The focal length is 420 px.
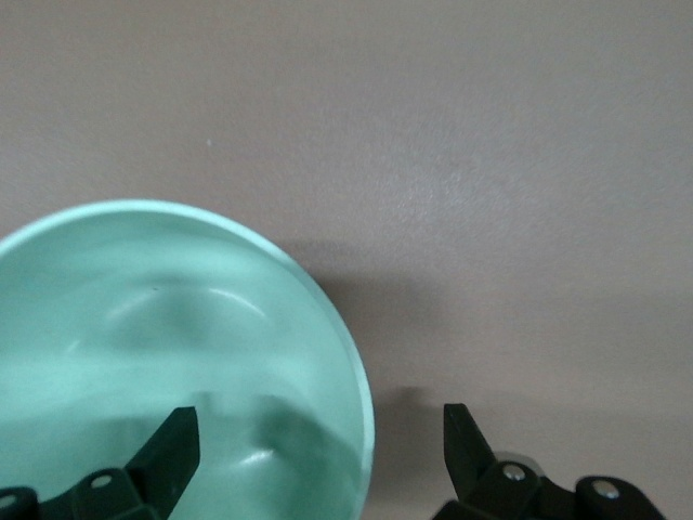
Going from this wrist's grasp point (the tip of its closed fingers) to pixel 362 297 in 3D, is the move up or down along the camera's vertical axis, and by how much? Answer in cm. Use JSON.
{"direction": "up", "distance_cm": 4.6}

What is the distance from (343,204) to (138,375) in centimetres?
10.4

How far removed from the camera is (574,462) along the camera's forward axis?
16.8cm

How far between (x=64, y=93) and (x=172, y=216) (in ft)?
0.280

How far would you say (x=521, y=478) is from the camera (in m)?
0.101

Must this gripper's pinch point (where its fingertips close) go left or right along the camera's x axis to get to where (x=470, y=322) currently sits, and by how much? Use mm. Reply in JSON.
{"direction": "right", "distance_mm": 59}

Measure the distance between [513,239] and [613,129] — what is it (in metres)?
0.059

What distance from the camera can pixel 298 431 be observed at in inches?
6.35

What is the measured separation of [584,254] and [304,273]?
11.1cm

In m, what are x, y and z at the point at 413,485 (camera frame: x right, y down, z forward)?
(0.026, 0.091, 0.168)

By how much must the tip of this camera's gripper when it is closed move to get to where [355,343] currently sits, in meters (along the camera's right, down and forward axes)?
(0.013, -0.027, 0.003)

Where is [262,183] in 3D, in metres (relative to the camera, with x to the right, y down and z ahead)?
(-0.034, -0.031, 0.165)

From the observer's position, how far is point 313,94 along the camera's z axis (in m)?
0.164

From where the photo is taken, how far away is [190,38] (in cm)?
16.2

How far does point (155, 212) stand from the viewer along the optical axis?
0.124 metres

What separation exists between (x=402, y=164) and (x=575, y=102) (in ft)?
0.240

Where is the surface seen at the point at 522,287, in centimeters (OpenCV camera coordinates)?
(6.9, 1.0, 16.6)

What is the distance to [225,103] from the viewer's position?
164 mm

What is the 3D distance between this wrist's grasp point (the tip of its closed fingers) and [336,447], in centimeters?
1.6

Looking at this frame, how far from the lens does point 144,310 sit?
16.0 cm

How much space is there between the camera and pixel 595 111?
165 mm

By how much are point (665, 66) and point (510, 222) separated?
0.087m
